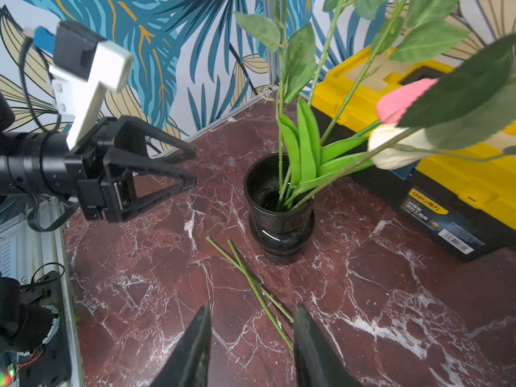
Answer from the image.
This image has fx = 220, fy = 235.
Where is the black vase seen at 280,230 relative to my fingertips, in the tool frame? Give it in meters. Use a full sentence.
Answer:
You'd move 0.038 m to the right, 0.085 m down and 0.174 m forward.
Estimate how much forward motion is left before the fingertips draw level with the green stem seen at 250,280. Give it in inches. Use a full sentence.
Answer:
In the gripper's forward direction, the gap from the tips to the green stem seen at 250,280 measures 8.4 in.
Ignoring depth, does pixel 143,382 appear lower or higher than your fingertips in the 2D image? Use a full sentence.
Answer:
In the 2D image, pixel 143,382 appears lower than the fingertips.
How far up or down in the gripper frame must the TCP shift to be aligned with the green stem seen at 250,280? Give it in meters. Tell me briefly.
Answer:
Shift 0.215 m down.
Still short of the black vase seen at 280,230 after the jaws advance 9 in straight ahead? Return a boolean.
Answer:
False
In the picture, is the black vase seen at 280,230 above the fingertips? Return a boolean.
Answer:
True.
